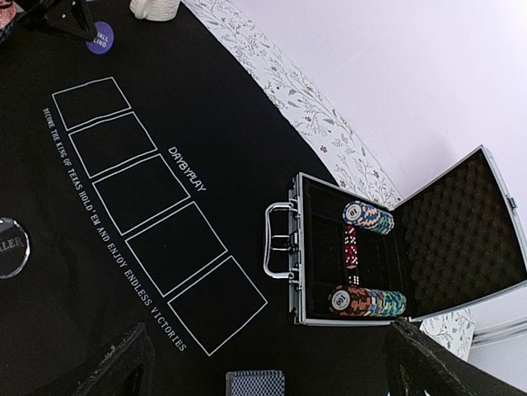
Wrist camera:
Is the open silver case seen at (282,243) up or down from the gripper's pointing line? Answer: down
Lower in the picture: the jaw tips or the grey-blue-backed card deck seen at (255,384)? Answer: the grey-blue-backed card deck seen at (255,384)
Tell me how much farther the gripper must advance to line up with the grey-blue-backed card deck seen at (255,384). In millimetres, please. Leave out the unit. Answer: 72
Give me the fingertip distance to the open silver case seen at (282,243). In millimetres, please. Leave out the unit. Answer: 264
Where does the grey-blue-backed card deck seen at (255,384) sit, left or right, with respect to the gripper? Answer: left
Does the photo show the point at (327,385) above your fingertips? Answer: no
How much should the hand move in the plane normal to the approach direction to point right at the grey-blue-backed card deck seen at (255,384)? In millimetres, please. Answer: 10 left, then 181 down
